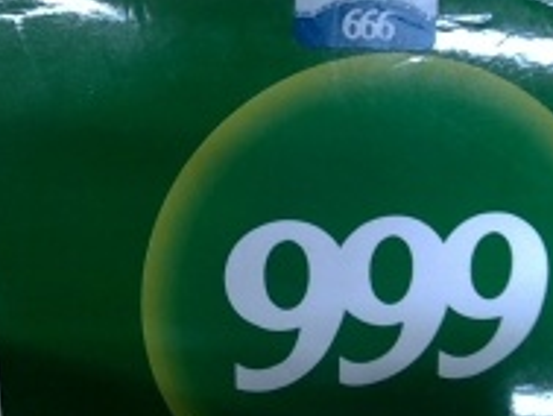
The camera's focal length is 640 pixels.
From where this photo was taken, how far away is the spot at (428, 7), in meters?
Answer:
0.057 m.
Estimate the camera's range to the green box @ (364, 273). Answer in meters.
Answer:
0.064 m.
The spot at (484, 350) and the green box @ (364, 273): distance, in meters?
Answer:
0.015 m.
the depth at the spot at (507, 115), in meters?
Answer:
0.061 m.
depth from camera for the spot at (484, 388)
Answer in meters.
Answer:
0.068 m.
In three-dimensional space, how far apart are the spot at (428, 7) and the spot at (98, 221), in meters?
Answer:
0.037 m.
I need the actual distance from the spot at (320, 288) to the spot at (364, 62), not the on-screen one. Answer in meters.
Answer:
0.022 m.
